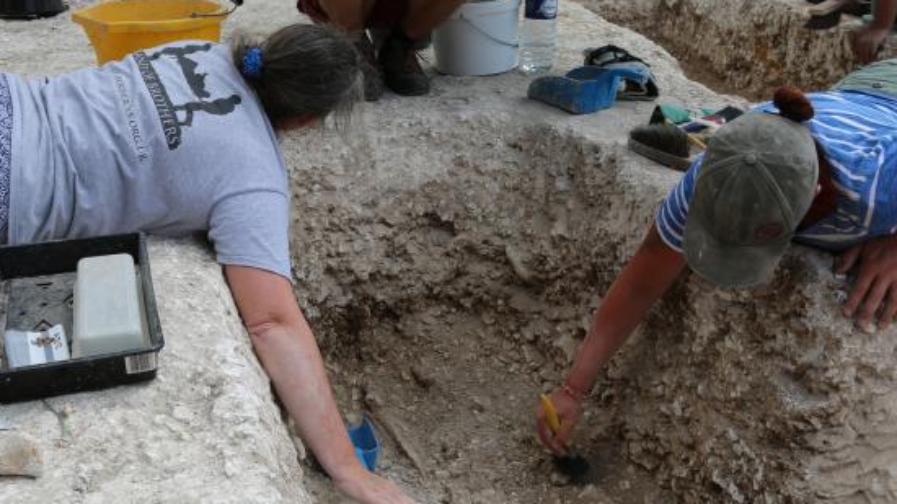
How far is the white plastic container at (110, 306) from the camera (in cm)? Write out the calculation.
Edges: (110, 254), (110, 354)
Actual size: about 20.2 cm
Apparent size = 354 - 254 = 100 px
Focal length: about 890 px
Depth = focal length * actual size / apparent size = 890 * 20.2 / 100 = 179.8 cm
